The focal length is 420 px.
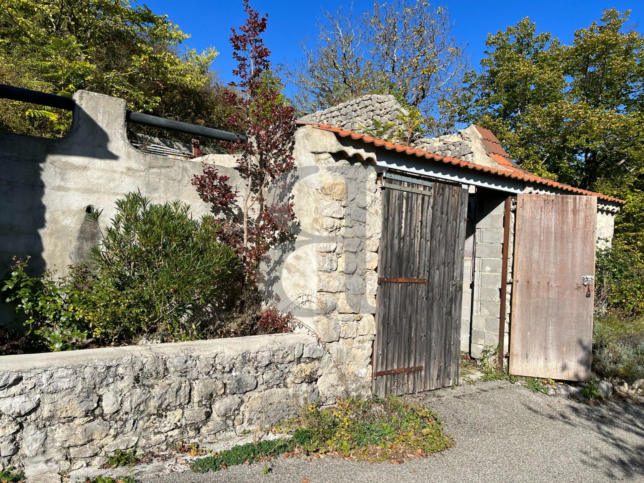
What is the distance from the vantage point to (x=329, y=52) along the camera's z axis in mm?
18234

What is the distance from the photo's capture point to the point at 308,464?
345 centimetres

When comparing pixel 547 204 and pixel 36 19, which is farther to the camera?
pixel 36 19

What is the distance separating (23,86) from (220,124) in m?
6.68

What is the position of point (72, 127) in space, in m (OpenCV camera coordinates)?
(-2.48, -1.13, 4.14)

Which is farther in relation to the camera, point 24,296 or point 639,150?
point 639,150

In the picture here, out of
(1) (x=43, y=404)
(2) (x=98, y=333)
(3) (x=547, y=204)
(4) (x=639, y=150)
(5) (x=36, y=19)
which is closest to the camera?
(1) (x=43, y=404)

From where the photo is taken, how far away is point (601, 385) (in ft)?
19.1

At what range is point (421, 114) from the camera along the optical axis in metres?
16.7

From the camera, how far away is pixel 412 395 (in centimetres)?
502

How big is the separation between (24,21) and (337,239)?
10949 mm

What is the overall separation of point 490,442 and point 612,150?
14521 millimetres

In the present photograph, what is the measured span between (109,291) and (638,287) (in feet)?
33.0

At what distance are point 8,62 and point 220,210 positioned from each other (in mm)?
9089

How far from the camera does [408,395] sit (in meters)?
4.94

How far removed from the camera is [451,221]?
545cm

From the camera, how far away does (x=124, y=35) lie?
13078 millimetres

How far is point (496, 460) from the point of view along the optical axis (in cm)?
379

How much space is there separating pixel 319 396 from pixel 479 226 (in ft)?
13.3

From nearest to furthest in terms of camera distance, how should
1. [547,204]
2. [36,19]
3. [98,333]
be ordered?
[98,333]
[547,204]
[36,19]

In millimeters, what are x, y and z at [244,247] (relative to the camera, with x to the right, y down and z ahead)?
(-899, 68, 4809)

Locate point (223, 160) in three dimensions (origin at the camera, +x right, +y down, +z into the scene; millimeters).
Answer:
(-1279, -1048, 5418)
